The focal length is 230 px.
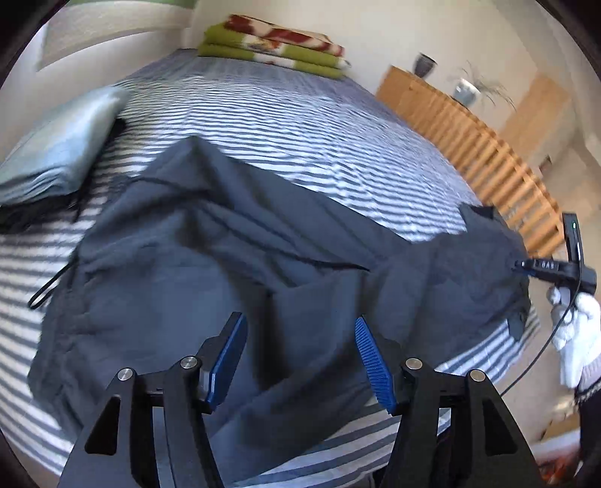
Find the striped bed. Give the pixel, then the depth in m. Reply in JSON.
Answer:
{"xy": [286, 120], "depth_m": 0.431}

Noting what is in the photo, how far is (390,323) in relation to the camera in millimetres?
224

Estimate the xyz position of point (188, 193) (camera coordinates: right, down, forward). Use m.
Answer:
(-0.124, -0.067, 0.227)

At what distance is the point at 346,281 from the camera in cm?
22.6

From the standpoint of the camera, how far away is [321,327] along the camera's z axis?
0.197 m

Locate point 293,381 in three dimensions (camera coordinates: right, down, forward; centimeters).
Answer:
(-0.5, 9.7, 15.7)

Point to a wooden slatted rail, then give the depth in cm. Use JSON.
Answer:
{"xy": [470, 139], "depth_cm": 66.1}

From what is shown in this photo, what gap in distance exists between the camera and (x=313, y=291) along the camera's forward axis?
21.7cm

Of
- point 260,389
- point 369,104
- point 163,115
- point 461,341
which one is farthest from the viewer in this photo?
point 369,104

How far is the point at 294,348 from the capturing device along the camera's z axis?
184 millimetres

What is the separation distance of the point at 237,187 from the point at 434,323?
292 millimetres

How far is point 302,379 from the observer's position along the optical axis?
0.159 meters

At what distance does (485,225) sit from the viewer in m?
0.415

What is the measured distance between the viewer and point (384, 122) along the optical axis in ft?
2.260

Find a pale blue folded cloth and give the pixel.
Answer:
(56,146)

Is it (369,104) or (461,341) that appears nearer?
(461,341)

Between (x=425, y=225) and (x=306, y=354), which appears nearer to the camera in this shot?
(x=306, y=354)

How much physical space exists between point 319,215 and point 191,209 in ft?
0.488

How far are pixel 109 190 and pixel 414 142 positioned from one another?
2.837 ft

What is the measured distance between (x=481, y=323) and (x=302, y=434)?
0.315 m
